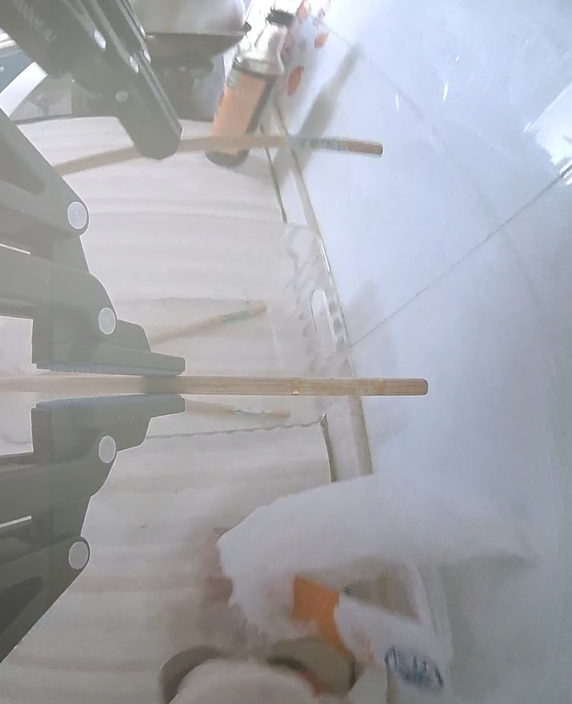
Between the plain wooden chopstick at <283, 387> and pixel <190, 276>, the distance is 9.6in.
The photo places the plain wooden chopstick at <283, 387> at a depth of 4.5in.
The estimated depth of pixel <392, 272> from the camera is 8.9in.
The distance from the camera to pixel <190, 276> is 12.7in.
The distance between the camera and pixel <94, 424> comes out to 2.7in.
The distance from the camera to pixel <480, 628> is 4.6in.
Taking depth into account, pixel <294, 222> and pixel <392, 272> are 6.8in apart.
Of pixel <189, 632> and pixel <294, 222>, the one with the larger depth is pixel <294, 222>.
